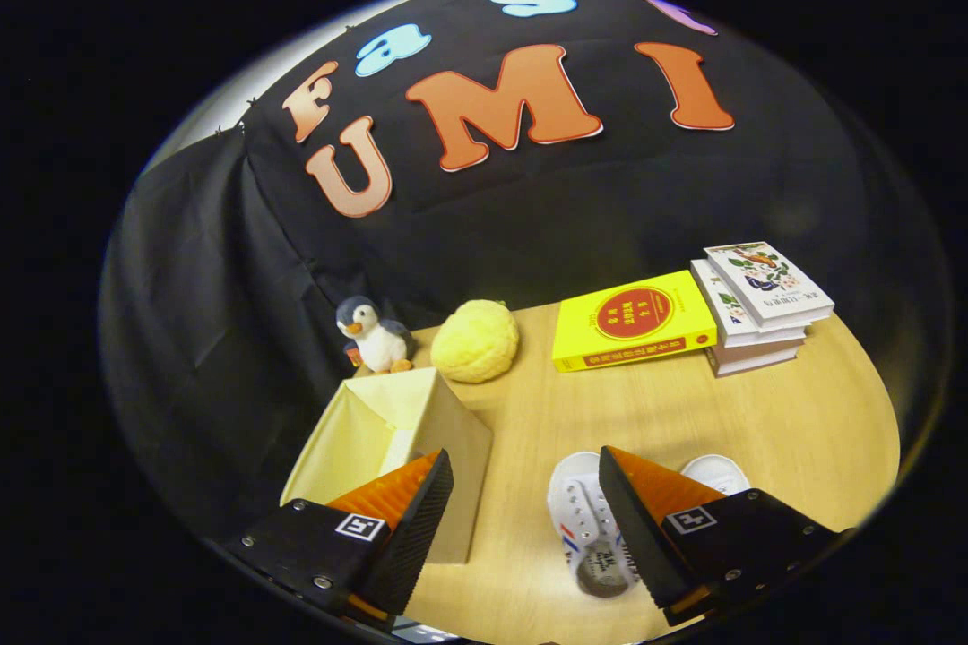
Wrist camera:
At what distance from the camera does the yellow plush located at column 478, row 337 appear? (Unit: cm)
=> Seen from the camera, the yellow plush located at column 478, row 337 lies at a depth of 47.9 centimetres.
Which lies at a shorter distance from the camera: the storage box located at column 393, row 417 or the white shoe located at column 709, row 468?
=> In the depth comparison of the storage box located at column 393, row 417 and the white shoe located at column 709, row 468, the closer one is the white shoe.
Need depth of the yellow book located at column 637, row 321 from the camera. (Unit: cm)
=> The z-distance from the camera to the yellow book located at column 637, row 321 is 43.7 centimetres.
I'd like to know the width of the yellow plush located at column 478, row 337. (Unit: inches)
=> The yellow plush located at column 478, row 337 is roughly 5.8 inches across.
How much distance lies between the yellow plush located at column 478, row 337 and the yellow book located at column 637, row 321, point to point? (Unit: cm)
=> The segment joining the yellow plush located at column 478, row 337 and the yellow book located at column 637, row 321 has a length of 25.8 centimetres.
